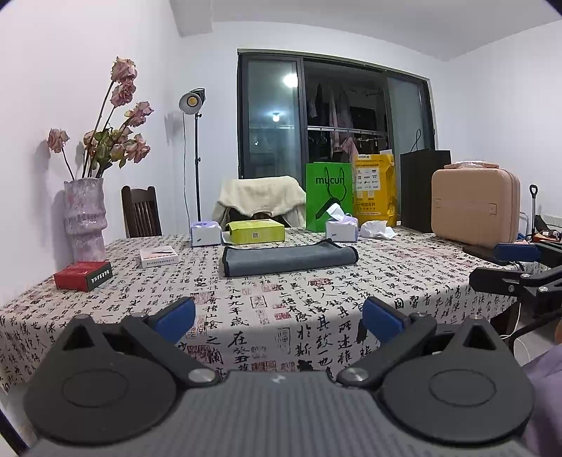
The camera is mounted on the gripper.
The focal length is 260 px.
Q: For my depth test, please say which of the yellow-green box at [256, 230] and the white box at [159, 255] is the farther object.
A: yellow-green box
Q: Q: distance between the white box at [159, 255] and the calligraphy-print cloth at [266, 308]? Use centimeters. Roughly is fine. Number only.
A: 38
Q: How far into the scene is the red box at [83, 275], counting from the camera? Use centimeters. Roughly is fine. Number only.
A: 41
